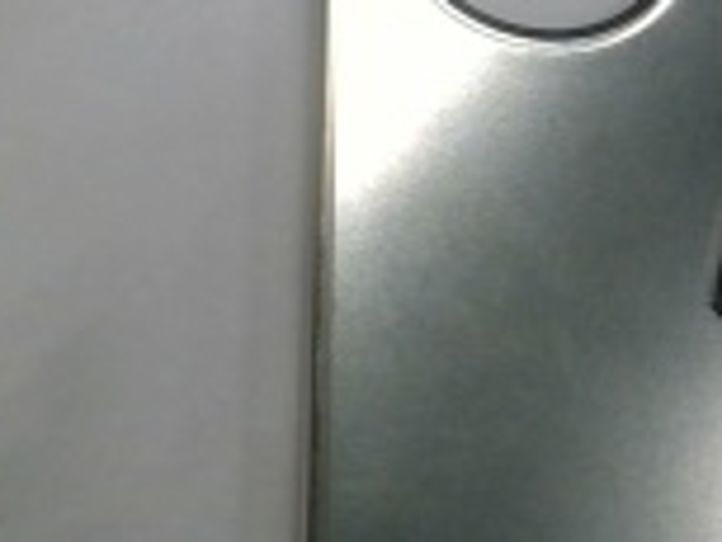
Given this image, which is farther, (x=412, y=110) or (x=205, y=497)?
(x=412, y=110)

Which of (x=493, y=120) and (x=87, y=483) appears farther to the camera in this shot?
(x=493, y=120)

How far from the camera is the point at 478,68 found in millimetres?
173

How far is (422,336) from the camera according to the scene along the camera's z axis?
16.1 cm

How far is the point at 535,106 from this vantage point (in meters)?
0.174

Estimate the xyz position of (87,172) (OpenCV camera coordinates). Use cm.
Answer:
(-4.3, -1.6, 15.7)

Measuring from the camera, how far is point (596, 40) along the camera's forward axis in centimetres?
17.9

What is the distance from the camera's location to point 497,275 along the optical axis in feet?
0.543

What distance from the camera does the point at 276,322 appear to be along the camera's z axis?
0.515ft

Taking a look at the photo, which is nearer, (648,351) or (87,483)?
(87,483)

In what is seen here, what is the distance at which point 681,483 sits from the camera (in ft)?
0.535

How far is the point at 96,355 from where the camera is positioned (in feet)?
0.494

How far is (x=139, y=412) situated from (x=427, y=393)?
4.4 centimetres

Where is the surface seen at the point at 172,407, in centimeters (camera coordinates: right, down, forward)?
(-2.8, 2.0, 15.1)

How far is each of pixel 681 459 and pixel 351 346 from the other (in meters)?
0.053

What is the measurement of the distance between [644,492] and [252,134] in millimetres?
82

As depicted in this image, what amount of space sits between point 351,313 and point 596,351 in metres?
0.039
